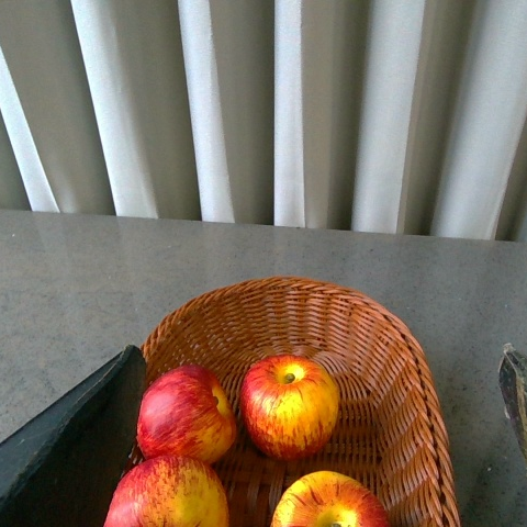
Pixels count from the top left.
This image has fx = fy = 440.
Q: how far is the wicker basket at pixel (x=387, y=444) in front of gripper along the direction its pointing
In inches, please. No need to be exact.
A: 5 in
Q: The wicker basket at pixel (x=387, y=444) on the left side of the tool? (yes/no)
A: no
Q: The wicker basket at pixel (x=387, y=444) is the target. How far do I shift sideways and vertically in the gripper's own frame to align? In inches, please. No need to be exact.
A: right: 3 in, down: 8 in
